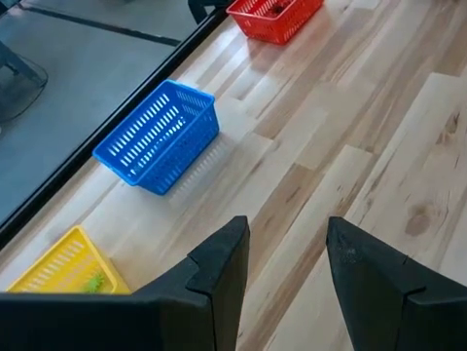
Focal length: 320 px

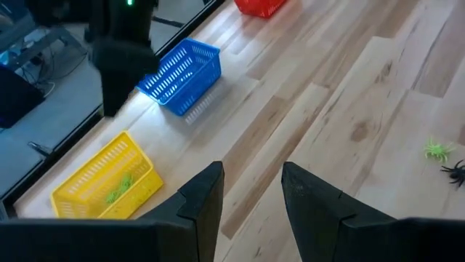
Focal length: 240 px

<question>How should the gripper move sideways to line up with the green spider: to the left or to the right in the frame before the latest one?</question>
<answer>Left</answer>
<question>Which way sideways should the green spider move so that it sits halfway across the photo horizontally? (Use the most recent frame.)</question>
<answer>Left</answer>
